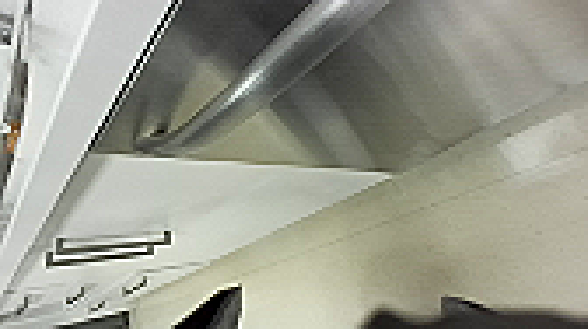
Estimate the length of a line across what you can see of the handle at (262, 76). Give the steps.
True size ~ 2.4 cm
Endpoints: (252, 63), (276, 93)
Size in the image = sqrt((276 - 252)**2 + (93 - 63)**2) = 38 px
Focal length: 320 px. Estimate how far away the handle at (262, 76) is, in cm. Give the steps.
Depth = focal length * true size / size in the image = 320 * 2.4 / 38 = 20.2 cm
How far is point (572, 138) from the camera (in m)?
0.69
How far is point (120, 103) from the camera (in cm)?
26.9
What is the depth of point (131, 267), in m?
1.10
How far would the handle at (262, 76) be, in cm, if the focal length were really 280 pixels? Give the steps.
Depth = focal length * true size / size in the image = 280 * 2.4 / 38 = 17.7 cm
